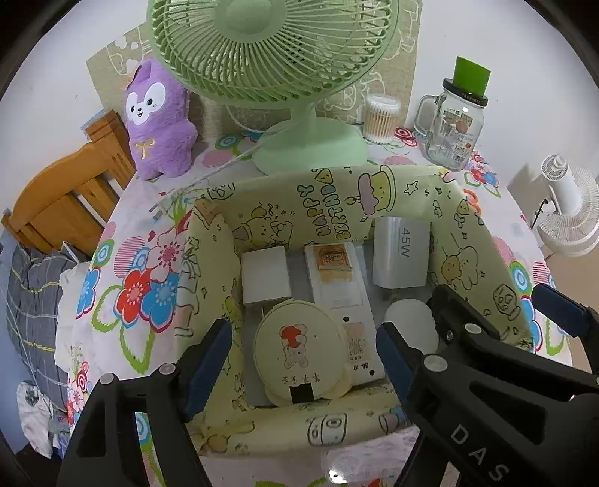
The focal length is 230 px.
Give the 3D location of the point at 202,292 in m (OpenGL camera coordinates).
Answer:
(-0.057, -0.017, -0.122)

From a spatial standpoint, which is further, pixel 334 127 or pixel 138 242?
pixel 334 127

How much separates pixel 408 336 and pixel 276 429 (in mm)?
123

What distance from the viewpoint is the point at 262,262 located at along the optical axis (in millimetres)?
189

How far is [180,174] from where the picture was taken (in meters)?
0.319

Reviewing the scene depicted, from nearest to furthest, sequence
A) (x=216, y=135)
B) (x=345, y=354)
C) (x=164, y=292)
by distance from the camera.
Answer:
(x=345, y=354) < (x=164, y=292) < (x=216, y=135)

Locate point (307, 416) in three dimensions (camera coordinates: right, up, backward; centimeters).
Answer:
(0.2, -7.0, -8.7)

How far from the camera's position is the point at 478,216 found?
12.4cm

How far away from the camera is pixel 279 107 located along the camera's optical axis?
19.2 cm

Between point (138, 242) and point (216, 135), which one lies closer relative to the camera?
point (138, 242)

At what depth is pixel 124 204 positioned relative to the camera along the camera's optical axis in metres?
0.304

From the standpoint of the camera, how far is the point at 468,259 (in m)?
0.136

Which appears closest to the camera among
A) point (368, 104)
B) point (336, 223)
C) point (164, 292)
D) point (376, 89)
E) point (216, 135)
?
point (336, 223)

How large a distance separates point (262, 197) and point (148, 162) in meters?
0.281

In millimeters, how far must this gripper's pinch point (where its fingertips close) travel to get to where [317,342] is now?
30

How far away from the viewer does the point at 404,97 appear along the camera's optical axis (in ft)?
1.035

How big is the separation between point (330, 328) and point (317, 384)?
0.040 metres

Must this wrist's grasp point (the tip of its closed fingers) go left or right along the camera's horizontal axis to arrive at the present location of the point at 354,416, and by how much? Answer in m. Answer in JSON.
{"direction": "right", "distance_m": 0.022}

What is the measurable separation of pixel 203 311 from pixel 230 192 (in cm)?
8.0

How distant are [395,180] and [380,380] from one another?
0.485ft

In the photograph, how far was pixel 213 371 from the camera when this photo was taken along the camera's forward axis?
7.9 cm

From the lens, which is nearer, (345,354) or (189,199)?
(345,354)

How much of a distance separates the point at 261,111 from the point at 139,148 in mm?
219

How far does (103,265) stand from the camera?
24.1 cm

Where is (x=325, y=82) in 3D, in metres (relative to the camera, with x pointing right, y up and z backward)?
(0.020, 0.156, -0.155)

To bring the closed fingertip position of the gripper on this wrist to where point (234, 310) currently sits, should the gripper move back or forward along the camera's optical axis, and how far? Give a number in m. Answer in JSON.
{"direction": "forward", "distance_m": 0.033}

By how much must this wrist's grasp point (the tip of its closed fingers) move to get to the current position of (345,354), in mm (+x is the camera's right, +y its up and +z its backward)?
(30, -28, -17)
